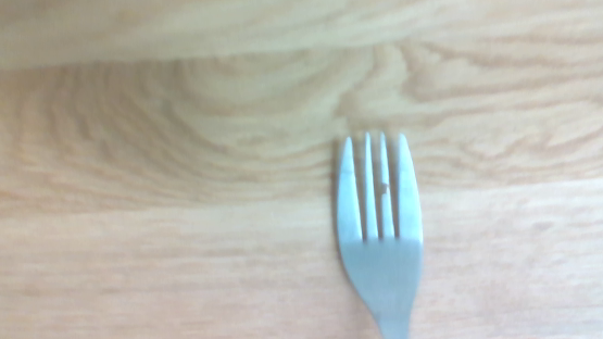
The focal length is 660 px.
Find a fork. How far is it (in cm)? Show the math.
Position in the image: (382, 264)
Edges: (340, 250), (422, 250)
Span in pixels = 422 - 340 = 82 px
Actual span ~ 2.7 cm
Depth = focal length * actual span / span in pixels = 660 * 2.7 / 82 = 21.7 cm
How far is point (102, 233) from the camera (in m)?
0.222
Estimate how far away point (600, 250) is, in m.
0.223
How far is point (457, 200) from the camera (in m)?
0.223
